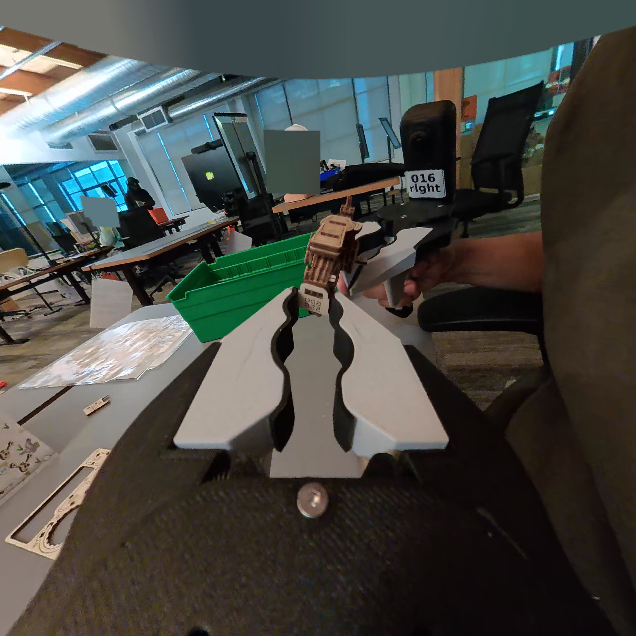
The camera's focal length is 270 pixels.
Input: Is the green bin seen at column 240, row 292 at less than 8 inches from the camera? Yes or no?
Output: No.
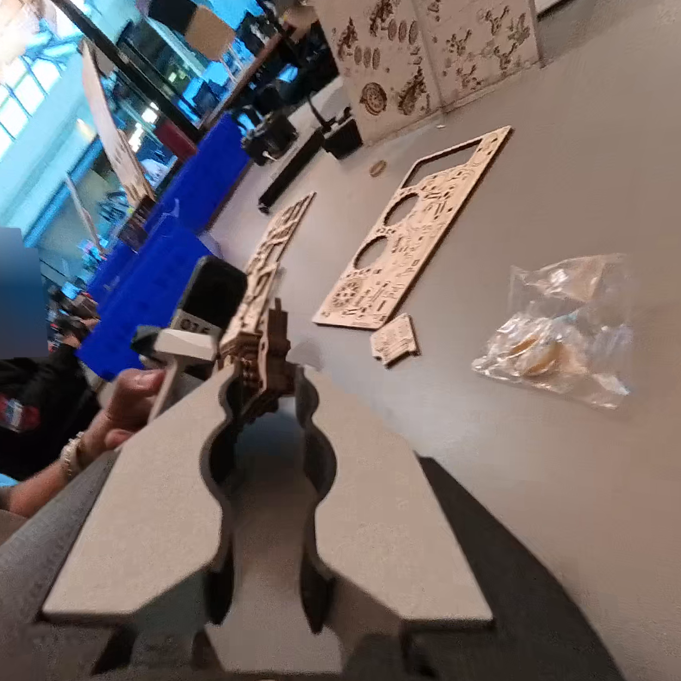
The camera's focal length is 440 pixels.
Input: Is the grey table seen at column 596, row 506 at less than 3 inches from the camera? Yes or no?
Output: No.
